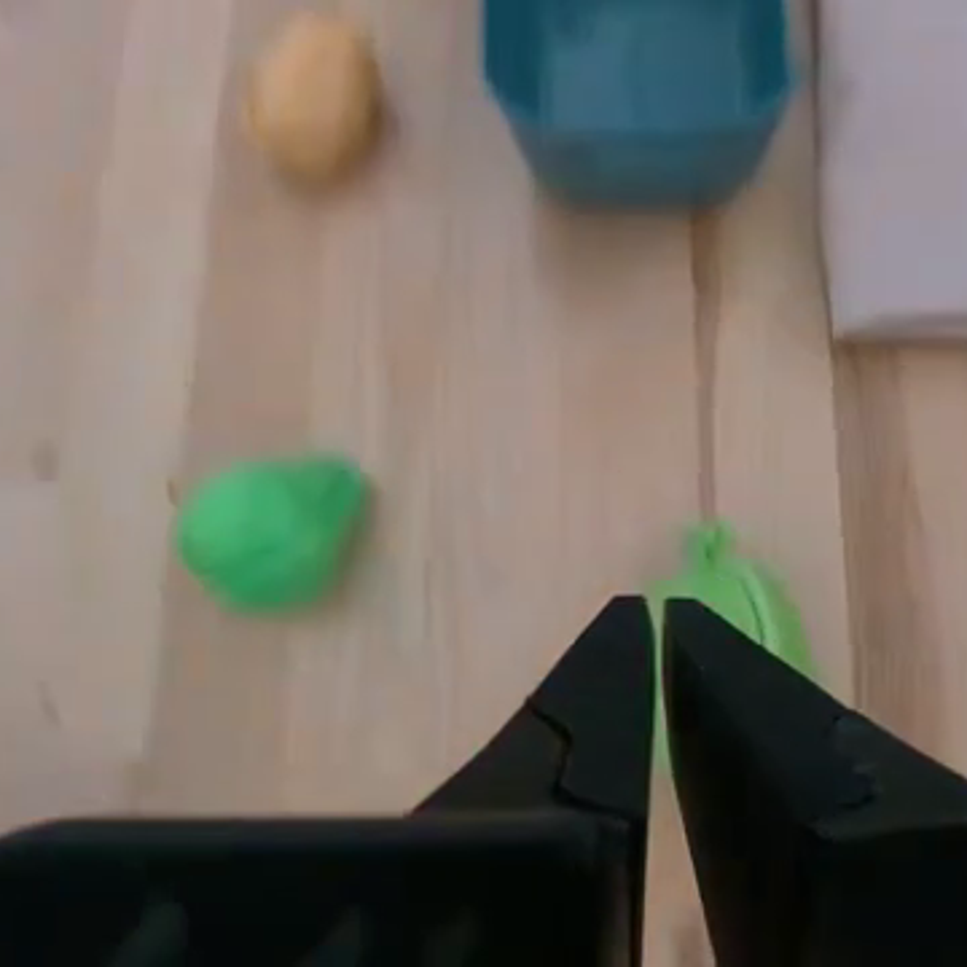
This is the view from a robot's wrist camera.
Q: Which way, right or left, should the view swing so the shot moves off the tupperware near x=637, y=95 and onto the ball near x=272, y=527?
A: left
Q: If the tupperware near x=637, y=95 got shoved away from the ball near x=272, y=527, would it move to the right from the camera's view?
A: yes
